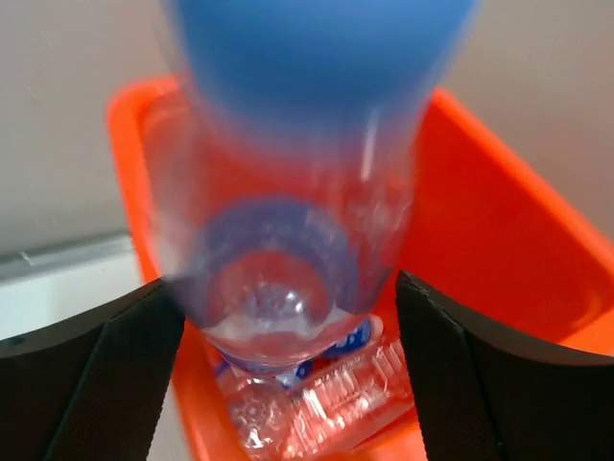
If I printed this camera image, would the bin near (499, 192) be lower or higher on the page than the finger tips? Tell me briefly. The bin near (499, 192) is higher in the camera image.
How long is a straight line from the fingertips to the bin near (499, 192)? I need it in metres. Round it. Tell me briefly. 0.25m, roughly.
